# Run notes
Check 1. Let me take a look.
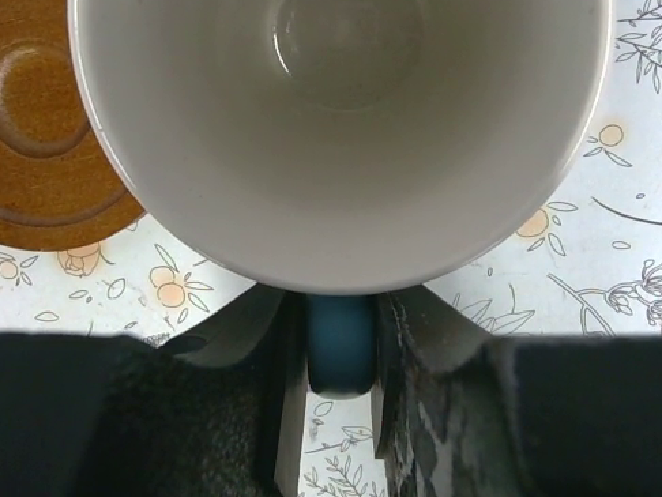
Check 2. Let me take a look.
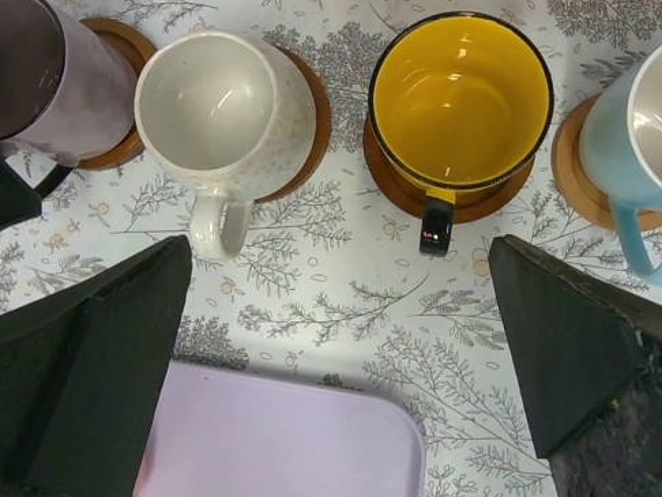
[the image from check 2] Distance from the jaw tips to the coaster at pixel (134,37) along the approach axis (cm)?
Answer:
23.5cm along the approach axis.
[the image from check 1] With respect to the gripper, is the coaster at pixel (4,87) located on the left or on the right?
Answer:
Going by the photo, left.
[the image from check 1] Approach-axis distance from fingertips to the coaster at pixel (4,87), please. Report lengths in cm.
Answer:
Looks like 6.3cm.
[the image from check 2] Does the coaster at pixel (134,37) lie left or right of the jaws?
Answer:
Should be left.
